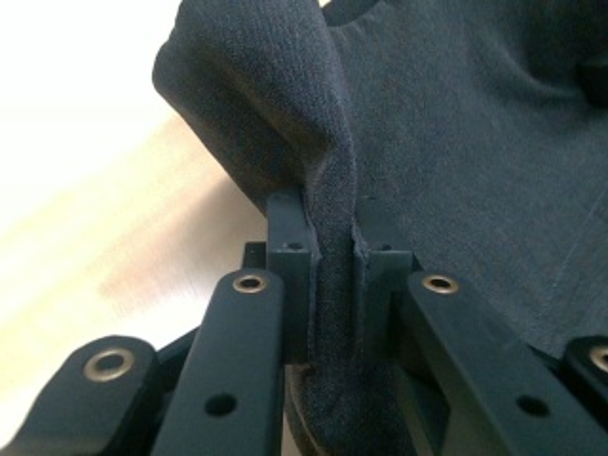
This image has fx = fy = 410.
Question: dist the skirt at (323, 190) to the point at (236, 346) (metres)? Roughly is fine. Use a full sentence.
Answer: The direct distance between the skirt at (323, 190) and the point at (236, 346) works out to 0.04 metres.

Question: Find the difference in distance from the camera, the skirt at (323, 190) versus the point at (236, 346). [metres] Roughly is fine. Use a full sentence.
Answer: The difference in camera distance, the skirt at (323, 190) minus the point at (236, 346), is 0.03 metres.

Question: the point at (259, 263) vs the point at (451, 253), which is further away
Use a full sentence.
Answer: Of the point at (259, 263) and the point at (451, 253), the one farther from the camera is the point at (451, 253).

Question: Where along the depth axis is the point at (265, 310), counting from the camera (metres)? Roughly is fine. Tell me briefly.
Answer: The point at (265, 310) sits 0.07 metres from the camera.

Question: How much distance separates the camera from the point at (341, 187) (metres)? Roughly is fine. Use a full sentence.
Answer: The camera is separated from the point at (341, 187) by 0.09 metres.

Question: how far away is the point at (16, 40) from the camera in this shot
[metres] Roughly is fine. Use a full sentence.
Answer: The point at (16, 40) appears at a camera distance of 0.22 metres.

